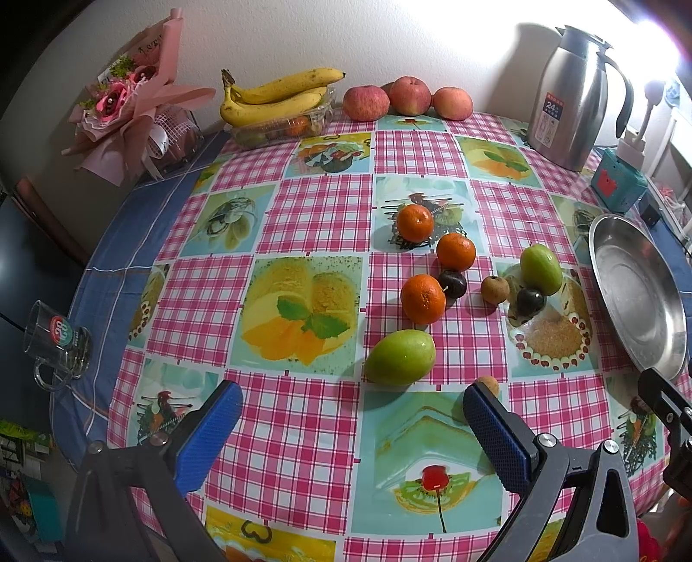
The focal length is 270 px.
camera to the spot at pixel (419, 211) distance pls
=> ~230 mm.
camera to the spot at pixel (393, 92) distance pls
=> ~344 mm.
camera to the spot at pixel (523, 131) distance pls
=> ~348 mm.
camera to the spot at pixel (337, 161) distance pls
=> ~320 mm.
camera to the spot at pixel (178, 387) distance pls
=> ~210 mm.
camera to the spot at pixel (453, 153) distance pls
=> ~308 mm.
